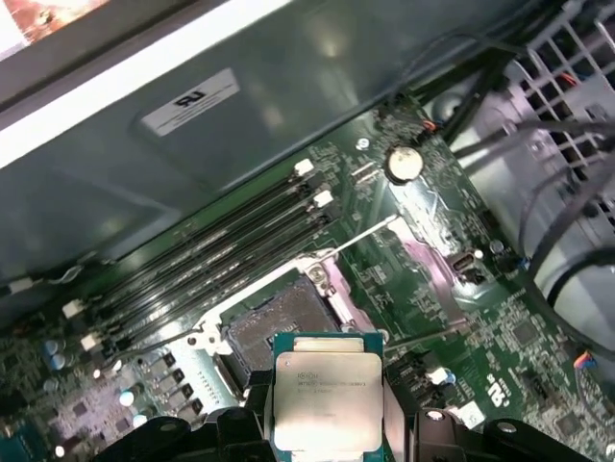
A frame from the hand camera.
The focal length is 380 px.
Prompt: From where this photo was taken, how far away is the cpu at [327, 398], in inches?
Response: approx. 5.9 in

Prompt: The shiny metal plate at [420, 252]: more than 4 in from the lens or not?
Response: yes

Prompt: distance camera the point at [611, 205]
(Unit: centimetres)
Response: approx. 22.5 cm

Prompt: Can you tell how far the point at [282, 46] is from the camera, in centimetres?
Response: approx. 11.6 cm

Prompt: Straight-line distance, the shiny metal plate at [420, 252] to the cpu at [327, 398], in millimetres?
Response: approx. 111 mm

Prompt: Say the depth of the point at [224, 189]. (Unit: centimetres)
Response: approx. 22.0 cm

